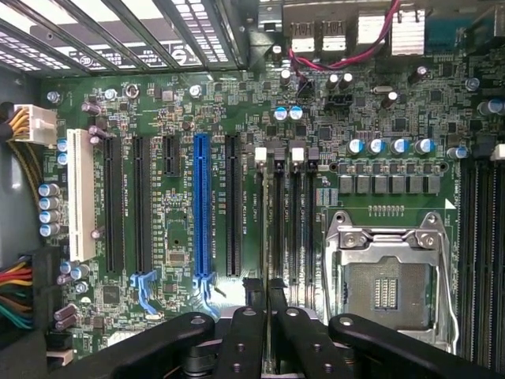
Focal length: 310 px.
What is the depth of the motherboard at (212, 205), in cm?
20.6
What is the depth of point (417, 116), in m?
0.192
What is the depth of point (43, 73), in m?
0.206
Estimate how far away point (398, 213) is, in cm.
19.5
